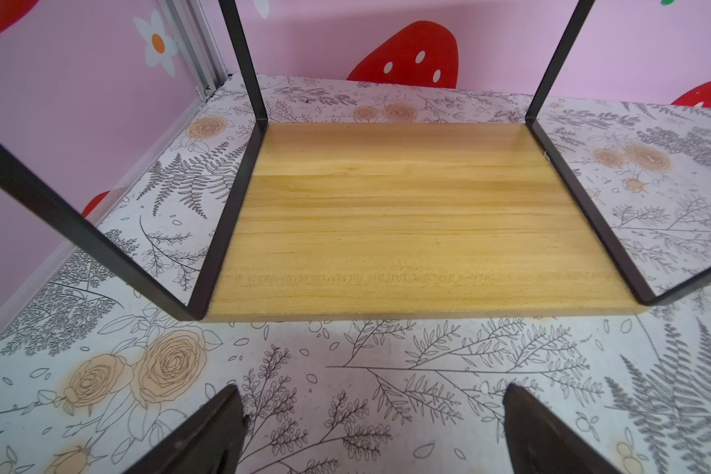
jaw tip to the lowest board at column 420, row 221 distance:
14 cm
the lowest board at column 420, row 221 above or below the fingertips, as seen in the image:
above
